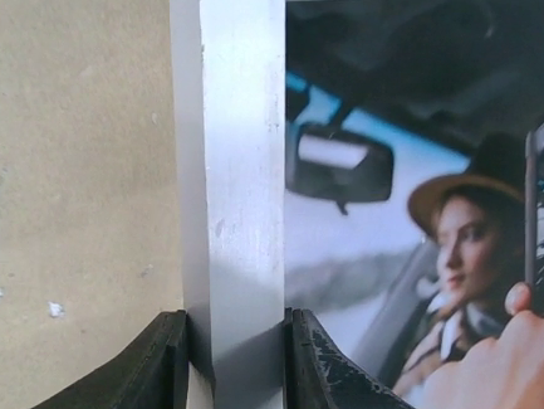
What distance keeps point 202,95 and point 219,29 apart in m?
0.014

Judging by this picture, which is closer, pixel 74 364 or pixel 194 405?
pixel 194 405

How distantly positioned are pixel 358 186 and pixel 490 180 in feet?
0.232

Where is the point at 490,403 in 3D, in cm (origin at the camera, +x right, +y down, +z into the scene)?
(11.9, 10.8, 28.9)

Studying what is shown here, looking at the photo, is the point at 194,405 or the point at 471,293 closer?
the point at 194,405

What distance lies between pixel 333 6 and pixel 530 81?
0.106m

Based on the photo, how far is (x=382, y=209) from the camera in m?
0.236

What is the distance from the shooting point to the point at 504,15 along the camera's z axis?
0.774 ft

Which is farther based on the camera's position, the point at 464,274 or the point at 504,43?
the point at 464,274

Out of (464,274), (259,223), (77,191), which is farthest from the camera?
(464,274)

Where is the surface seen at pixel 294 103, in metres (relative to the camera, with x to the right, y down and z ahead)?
(0.009, -0.039, 0.211)

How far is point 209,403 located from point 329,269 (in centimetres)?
10.9

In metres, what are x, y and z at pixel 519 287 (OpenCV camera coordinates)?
(0.128, 0.043, 0.277)

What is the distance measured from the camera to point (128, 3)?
0.186m

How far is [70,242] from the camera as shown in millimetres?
197

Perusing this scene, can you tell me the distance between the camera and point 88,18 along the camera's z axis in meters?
0.182

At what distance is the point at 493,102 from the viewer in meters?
0.244

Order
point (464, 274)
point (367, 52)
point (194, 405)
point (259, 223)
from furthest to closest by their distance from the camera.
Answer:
point (464, 274)
point (367, 52)
point (194, 405)
point (259, 223)

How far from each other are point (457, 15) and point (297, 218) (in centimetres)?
10.7

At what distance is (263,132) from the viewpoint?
4.71 inches

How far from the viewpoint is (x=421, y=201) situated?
24.3cm

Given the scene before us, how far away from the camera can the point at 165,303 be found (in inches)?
8.46

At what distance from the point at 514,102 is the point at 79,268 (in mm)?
202
